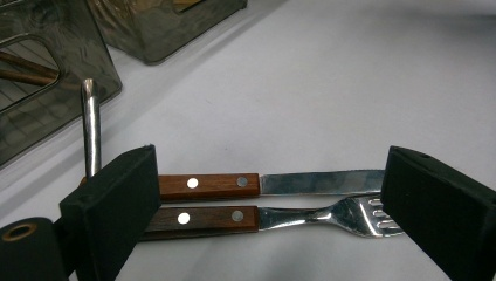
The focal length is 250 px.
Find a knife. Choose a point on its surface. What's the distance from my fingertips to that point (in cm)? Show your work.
Where the fingertips would meet: at (269, 157), depth ~ 11.4 cm
Knife: at (183, 187), depth ~ 13.8 cm
Forward = object depth - fingertip depth = 13.8 - 11.4 = 2.4 cm
Right of the fingertips ~ -4.5 cm
Down from the fingertips ~ 1.8 cm
Distance = sqrt(forward**2 + right**2 + down**2) = sqrt(2.4**2 + (-4.5)**2 + 1.8**2) = 5.4 cm
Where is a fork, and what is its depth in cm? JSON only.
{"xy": [356, 213], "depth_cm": 13.8}
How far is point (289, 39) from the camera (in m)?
0.255
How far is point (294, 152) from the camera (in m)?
0.168
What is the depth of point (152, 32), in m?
0.200
